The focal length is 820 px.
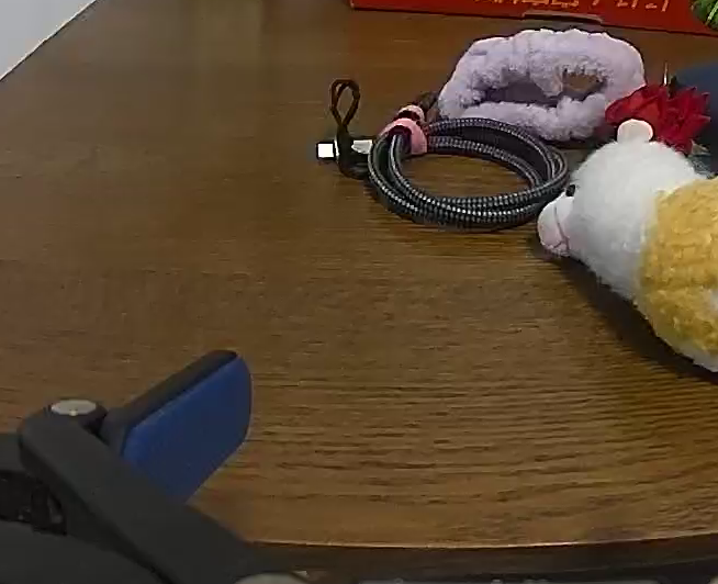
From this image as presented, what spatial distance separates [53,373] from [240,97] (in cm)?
23.9

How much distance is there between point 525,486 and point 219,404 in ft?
0.414

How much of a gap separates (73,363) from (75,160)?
15.5cm

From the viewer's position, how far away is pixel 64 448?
0.090 metres

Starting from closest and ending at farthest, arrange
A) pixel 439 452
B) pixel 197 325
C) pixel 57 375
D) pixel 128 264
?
pixel 439 452 < pixel 57 375 < pixel 197 325 < pixel 128 264

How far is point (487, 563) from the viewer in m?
0.213

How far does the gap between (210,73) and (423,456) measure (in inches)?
12.87

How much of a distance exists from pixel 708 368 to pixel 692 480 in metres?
0.053

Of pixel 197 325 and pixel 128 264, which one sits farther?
pixel 128 264

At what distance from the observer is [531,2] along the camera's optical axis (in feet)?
1.845

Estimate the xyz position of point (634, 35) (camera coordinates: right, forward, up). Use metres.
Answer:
(0.198, 0.549, 0.185)

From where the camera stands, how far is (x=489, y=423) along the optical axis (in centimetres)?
24.9

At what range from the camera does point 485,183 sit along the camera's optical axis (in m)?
0.369

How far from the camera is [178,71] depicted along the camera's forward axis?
49.3cm

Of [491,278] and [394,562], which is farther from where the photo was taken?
[491,278]

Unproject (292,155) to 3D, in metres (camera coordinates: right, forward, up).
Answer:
(-0.033, 0.397, 0.066)

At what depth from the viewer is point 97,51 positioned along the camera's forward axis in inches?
20.66

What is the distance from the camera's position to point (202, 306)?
30.0cm

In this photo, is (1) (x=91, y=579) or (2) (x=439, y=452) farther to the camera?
(2) (x=439, y=452)

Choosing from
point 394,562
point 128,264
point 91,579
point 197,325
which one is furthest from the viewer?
point 128,264

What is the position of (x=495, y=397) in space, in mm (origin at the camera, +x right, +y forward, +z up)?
(43, 258, -34)

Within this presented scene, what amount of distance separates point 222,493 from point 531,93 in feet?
0.837

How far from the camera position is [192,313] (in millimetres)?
298
